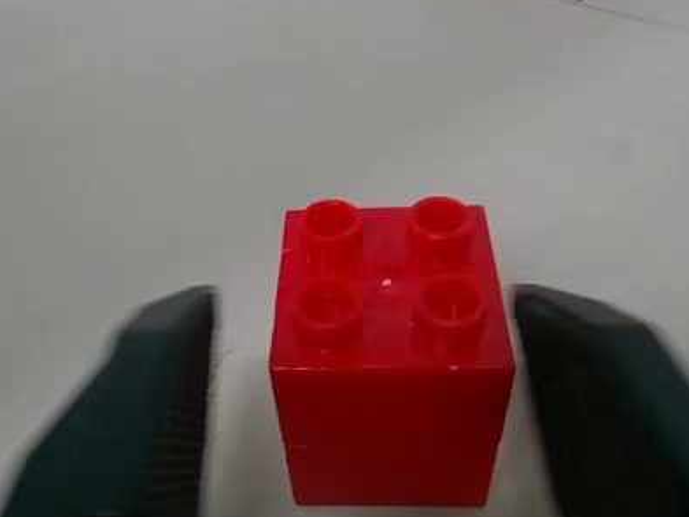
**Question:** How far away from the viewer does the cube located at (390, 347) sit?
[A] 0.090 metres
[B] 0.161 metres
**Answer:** [A]

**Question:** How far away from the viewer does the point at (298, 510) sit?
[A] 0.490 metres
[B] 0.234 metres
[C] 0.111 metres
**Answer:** [C]

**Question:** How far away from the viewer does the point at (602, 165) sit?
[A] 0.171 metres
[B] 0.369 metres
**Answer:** [A]

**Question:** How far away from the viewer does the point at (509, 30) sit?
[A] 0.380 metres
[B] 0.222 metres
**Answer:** [B]

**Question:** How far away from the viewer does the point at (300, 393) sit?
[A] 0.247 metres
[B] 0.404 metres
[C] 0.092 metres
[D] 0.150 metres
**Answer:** [C]

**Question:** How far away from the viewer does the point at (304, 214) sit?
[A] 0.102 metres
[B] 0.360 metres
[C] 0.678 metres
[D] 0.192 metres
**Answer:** [A]

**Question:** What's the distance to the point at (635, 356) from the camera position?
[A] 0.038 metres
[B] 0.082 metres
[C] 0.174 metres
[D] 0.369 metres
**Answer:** [B]

